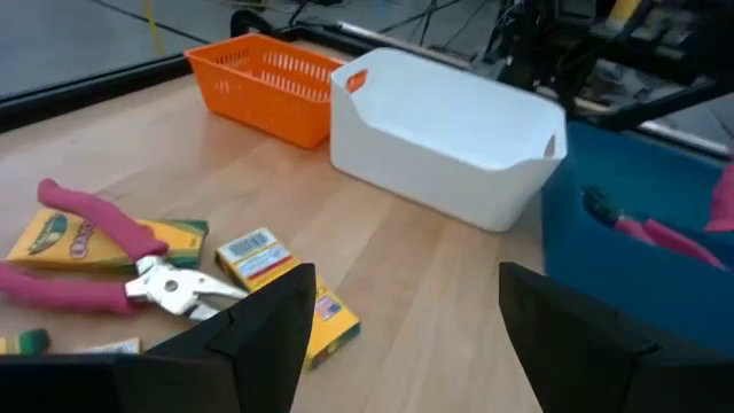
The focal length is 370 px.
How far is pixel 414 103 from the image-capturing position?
1.327 ft

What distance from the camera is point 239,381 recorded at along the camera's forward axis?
0.198 ft

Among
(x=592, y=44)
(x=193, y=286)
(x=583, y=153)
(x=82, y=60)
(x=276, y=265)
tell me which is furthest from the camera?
(x=82, y=60)

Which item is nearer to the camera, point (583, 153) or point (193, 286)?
point (193, 286)

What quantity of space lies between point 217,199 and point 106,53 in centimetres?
280.0

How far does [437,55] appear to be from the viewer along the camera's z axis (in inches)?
26.23

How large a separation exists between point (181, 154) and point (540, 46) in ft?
1.559

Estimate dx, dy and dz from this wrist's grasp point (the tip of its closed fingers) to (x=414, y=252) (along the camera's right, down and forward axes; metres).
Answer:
(0.023, 0.013, 0.170)

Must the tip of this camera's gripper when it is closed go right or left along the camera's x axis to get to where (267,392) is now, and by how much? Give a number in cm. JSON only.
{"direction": "left", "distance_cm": 3.0}

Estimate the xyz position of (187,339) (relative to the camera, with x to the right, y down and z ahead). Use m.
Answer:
(-0.031, 0.022, 0.063)

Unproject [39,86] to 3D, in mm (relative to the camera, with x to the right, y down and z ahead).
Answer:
(-292, -109, 325)

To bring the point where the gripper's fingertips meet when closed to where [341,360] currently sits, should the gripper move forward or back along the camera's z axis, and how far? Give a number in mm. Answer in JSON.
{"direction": "forward", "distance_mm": 92}

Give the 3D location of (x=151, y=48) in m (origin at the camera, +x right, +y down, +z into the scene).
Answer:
(-1.515, -1.122, 2.553)

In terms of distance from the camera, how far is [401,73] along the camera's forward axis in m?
0.392

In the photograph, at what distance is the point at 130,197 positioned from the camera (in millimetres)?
265

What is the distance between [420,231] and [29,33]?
321.7cm

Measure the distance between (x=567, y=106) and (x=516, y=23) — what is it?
0.138m

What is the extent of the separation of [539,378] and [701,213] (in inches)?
15.76

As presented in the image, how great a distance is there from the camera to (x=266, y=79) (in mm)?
436

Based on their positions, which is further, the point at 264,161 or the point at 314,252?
the point at 264,161

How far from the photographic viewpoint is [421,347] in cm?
21.8

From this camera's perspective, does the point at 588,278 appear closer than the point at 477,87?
Yes

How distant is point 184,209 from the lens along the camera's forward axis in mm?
266

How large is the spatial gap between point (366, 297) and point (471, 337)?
70mm

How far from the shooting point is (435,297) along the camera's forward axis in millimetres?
249

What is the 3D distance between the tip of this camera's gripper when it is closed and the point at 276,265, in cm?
13.9

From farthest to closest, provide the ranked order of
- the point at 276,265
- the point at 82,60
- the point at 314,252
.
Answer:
the point at 82,60 → the point at 314,252 → the point at 276,265
